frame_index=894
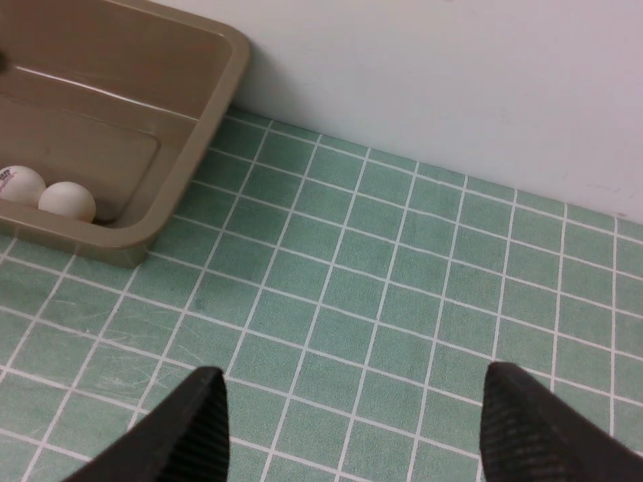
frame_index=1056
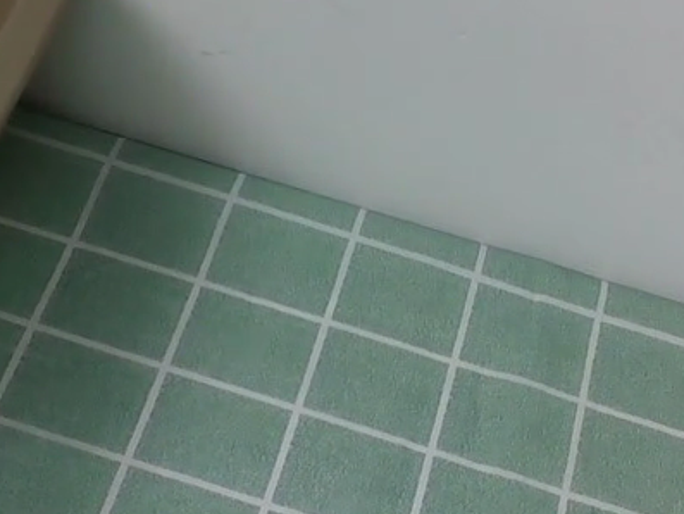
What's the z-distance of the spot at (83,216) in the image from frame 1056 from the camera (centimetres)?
57.7 cm.
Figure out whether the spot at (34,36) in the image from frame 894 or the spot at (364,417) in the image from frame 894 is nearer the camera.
The spot at (364,417) in the image from frame 894.
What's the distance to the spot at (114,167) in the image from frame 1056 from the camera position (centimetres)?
59.5 cm.
